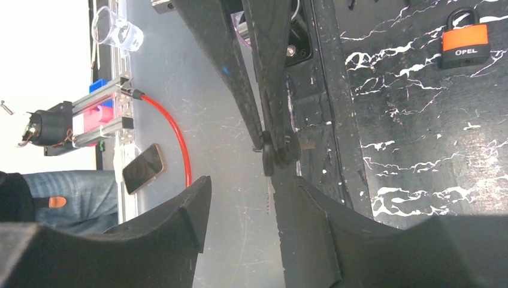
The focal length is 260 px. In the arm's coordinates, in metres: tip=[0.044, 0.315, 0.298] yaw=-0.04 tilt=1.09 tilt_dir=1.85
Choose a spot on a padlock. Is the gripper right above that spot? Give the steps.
Padlock: pixel (466, 46)
Spot straight below the gripper: (349, 179)
Gap right in the picture ≈ 0.150 m
Gap up in the picture ≈ 0.156 m
Picture right, in the arm's axes = (cos(yaw), sin(yaw)) = (cos(-0.04), sin(-0.04)) = (0.999, -0.040)
Picture up, in the arm's axes = (-sin(yaw), cos(yaw)) = (0.040, 0.999)
Move = gap right * picture right + gap up * picture up = 0.150 * (0.999, -0.040) + 0.156 * (0.040, 0.999) = (0.156, 0.150) m
Goal = tip + move = (0.044, 0.315) + (0.156, 0.150) = (0.200, 0.465) m
Distance to move = sqrt(0.156^2 + 0.150^2) = 0.216 m
Lined up (within 0.02 m)? 0.216 >= 0.02, so no
